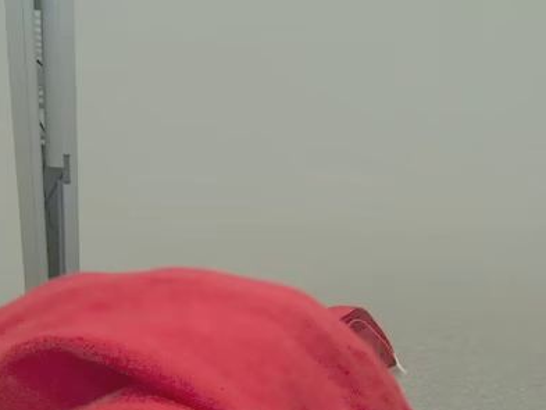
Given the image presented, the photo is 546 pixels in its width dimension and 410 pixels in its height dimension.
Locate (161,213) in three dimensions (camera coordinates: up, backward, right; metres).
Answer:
(-0.012, -0.874, -0.144)

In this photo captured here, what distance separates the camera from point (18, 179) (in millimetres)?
781

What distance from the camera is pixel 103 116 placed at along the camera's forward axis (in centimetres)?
80.7

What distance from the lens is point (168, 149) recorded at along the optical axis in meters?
0.856

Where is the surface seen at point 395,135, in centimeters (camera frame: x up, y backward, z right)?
(9.2, -99.2, 16.6)

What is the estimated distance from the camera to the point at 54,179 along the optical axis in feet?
2.624

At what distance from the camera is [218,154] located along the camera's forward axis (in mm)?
888

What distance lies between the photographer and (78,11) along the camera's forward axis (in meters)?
0.761

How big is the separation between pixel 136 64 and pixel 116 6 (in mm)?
66

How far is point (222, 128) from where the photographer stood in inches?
34.64

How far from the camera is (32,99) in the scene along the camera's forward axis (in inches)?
30.40

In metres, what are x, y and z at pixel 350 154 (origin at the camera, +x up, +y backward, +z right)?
(0.065, -0.971, 0.104)

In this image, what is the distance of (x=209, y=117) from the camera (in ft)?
2.844
